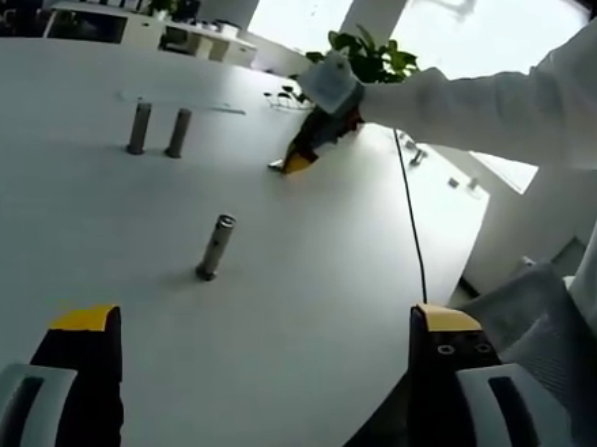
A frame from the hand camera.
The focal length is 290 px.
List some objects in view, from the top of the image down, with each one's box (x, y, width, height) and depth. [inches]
white cabinet: [121, 15, 42, 35]; 93.1 in
green potted plant: [306, 24, 113, 60]; 32.4 in
metal cylinder: [126, 102, 25, 53]; 13.6 in
metal cylinder: [165, 109, 27, 50]; 14.0 in
metal cylinder: [196, 215, 39, 66]; 8.2 in

